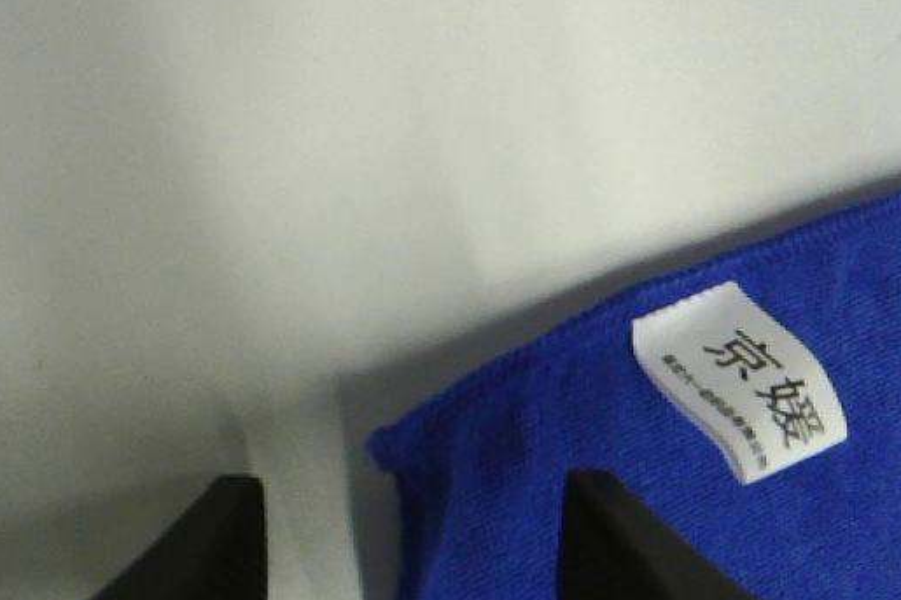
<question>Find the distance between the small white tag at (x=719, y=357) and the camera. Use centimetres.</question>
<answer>Approx. 15 centimetres.</answer>
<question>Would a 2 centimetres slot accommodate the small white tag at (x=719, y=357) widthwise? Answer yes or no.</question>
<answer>No.</answer>
